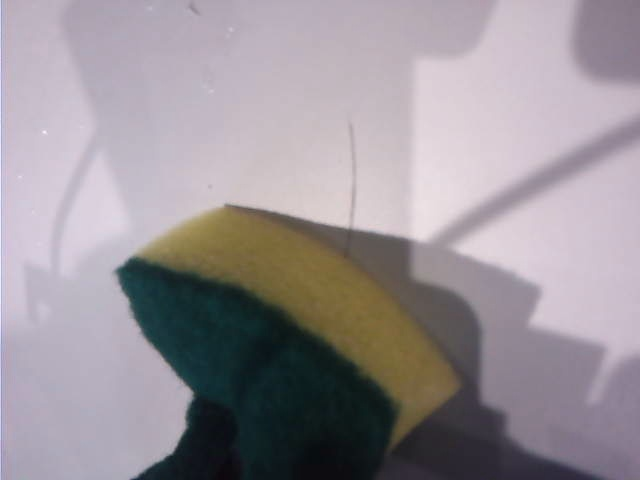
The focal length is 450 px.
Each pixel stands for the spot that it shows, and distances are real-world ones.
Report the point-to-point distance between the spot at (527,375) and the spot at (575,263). 0.9 inches.
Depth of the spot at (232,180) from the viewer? 4.0 inches.
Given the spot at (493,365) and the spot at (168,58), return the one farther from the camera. The spot at (168,58).
